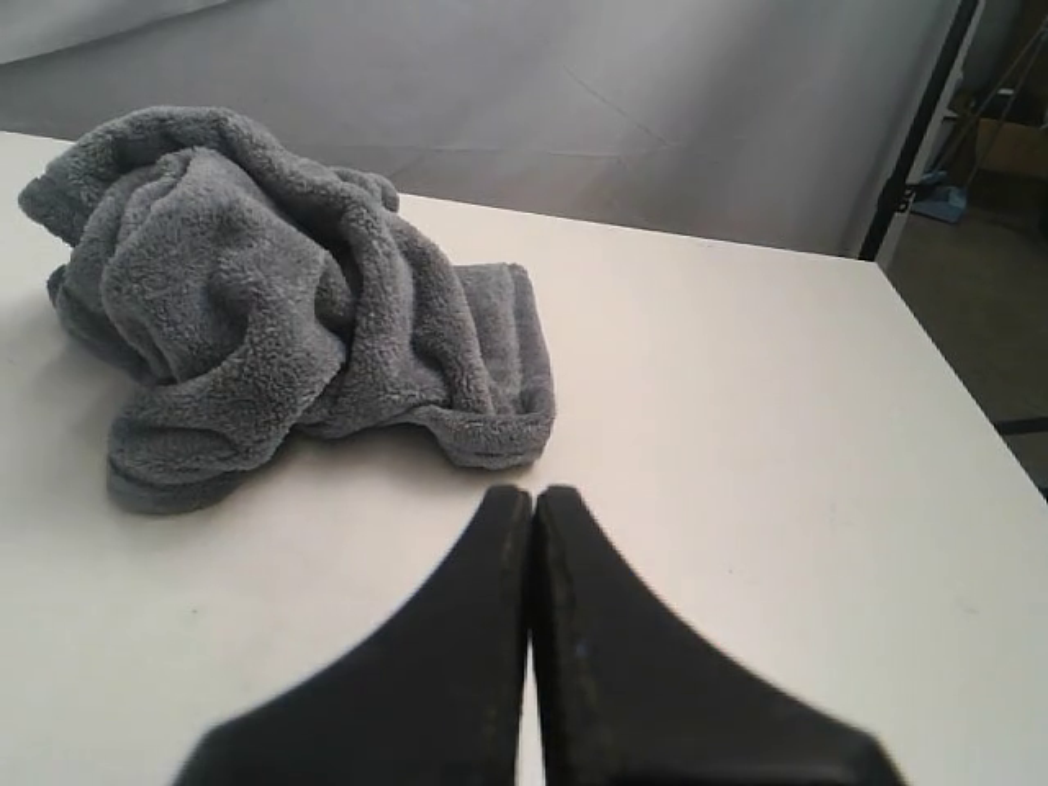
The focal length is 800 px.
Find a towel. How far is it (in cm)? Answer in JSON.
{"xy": [249, 277], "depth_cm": 34.4}
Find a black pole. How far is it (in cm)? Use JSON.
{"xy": [893, 200], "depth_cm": 106.0}
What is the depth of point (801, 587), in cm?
37.3
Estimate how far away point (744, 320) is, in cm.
58.9
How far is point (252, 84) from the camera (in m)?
1.090
